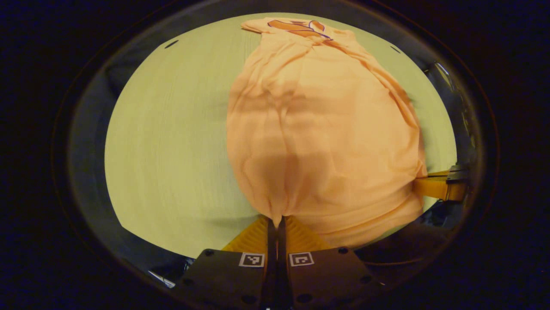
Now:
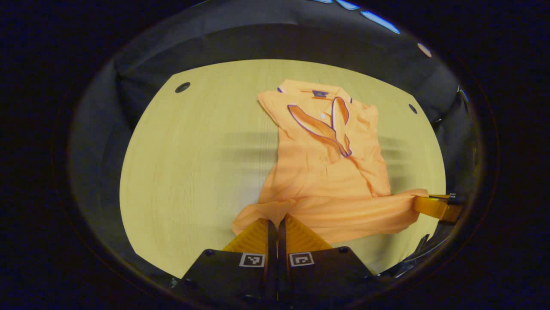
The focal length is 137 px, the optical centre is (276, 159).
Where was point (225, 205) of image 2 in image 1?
[208, 84]
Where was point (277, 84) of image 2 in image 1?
[260, 19]
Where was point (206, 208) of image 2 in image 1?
[186, 96]
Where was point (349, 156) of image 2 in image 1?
[338, 45]
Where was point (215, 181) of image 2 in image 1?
[200, 71]
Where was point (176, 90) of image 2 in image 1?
[164, 47]
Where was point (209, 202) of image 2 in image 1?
[190, 89]
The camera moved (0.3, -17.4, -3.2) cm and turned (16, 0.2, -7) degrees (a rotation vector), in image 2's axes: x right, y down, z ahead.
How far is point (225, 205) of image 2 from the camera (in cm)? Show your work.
In image 1: (208, 84)
Lens distortion: too large to triangulate
Depth by eye ~ 21.1 cm
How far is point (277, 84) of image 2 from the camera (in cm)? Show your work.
In image 1: (260, 19)
Lens distortion: too large to triangulate
Depth by eye ~ 34.8 cm
